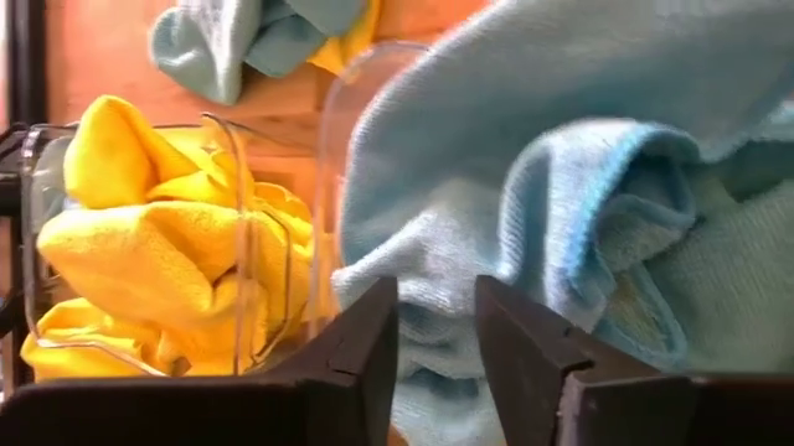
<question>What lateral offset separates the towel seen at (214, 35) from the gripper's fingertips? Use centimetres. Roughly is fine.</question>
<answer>left: 15 cm</answer>
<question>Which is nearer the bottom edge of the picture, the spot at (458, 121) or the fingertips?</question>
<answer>the fingertips</answer>
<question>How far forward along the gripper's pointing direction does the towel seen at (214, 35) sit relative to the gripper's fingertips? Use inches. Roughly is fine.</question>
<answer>9 in</answer>
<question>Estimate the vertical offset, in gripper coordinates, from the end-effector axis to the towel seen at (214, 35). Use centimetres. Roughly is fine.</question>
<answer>up: 8 cm</answer>
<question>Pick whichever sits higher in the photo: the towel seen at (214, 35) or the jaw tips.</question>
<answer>the towel seen at (214, 35)</answer>
